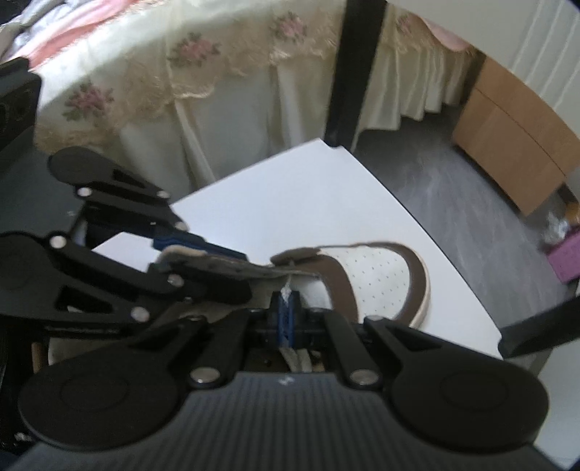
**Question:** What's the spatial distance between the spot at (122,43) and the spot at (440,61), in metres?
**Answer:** 0.774 m

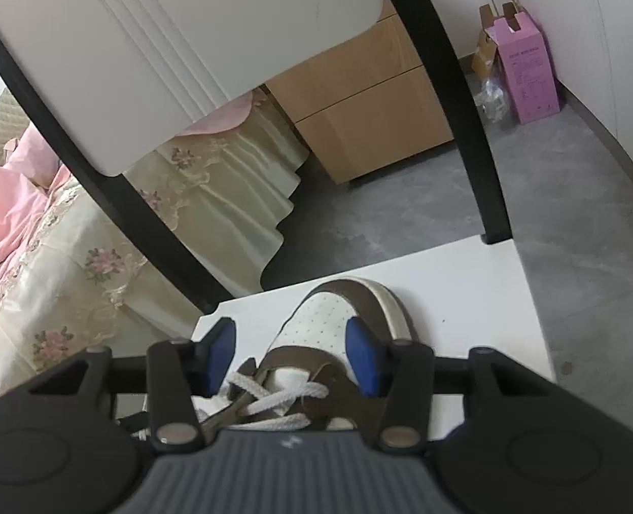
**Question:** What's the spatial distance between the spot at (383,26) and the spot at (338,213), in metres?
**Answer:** 0.537 m

